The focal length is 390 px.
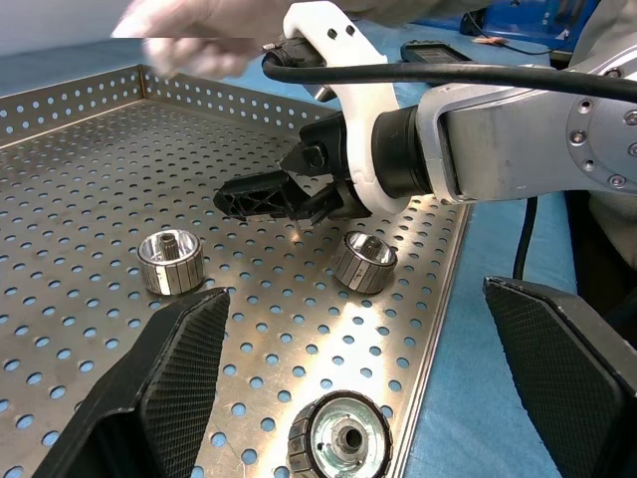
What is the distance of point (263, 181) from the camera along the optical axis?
23.1cm

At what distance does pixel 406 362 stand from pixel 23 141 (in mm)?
391

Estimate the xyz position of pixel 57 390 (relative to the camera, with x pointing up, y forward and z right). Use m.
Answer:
(-0.067, 0.174, -0.118)

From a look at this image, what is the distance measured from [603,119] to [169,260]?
0.672 ft

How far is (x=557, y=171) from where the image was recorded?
0.158 meters

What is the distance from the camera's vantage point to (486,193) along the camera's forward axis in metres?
0.182

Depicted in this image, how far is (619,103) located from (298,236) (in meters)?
0.189

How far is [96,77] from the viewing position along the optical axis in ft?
1.395

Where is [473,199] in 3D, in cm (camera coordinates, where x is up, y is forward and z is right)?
(2.1, 19.3, 7.6)

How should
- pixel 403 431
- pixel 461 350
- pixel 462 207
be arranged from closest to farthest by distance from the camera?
pixel 403 431 < pixel 461 350 < pixel 462 207

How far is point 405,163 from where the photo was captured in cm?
19.7

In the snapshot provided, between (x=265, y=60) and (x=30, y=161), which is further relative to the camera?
(x=30, y=161)

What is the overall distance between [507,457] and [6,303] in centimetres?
25.9

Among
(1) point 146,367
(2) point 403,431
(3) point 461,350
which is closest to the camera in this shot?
(1) point 146,367

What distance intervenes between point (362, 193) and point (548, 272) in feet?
0.468

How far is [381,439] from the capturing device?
0.480ft

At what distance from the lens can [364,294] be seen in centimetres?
23.5

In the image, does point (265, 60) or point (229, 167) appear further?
point (229, 167)

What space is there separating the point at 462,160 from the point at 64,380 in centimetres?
20.9

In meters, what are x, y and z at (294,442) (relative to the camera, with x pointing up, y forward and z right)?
(-0.075, 0.146, -0.010)

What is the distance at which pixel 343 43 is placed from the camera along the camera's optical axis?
0.634ft

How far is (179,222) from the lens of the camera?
0.275 m

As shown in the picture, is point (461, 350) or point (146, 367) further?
point (461, 350)
